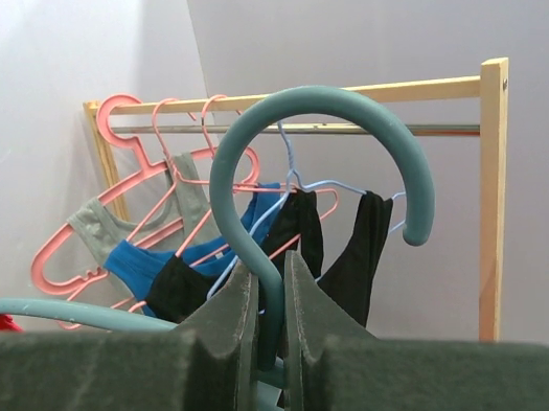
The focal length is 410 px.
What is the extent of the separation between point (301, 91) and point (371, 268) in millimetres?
449

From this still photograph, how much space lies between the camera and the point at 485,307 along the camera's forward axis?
32.9 centimetres

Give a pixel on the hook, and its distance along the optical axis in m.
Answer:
(309, 108), 0.100 m

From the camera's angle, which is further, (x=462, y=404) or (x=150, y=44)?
(x=150, y=44)

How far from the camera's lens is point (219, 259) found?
59.2cm

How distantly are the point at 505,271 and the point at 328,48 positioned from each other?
0.436m

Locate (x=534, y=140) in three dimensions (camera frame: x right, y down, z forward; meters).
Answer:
(0.333, -0.083, 0.519)

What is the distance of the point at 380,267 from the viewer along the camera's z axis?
0.760m

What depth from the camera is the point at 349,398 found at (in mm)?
31

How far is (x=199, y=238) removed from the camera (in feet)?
2.243

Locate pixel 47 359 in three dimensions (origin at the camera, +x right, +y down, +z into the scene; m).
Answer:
(-0.019, 0.013, 0.033)

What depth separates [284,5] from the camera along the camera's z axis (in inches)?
26.33

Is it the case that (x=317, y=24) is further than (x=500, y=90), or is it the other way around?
(x=317, y=24)

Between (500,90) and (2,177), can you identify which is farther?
(2,177)

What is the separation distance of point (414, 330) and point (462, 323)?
0.328ft

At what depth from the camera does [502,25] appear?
1.617 feet

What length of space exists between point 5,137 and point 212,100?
35.5 centimetres

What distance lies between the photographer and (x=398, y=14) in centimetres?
56.5
